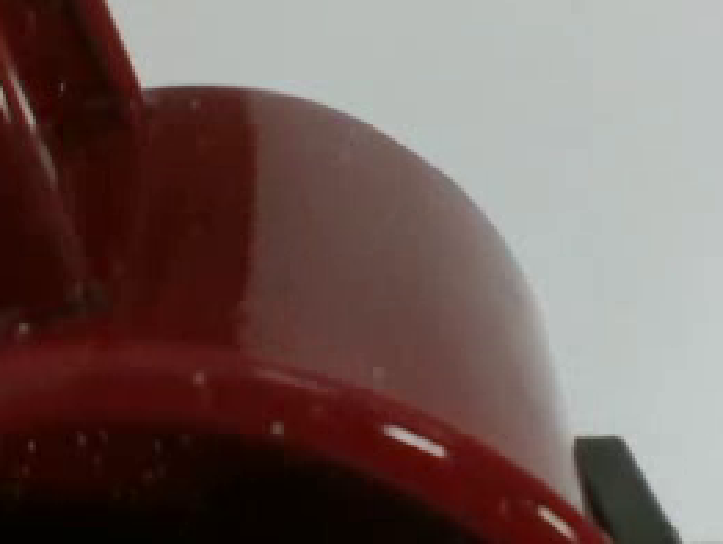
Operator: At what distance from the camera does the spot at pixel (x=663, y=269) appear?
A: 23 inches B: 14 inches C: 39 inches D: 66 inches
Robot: B
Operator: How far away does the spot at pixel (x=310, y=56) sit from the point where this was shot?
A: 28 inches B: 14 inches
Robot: B
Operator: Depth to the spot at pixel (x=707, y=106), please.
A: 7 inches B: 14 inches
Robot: B
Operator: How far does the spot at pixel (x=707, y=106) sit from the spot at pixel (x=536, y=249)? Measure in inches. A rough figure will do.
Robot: 2 inches.
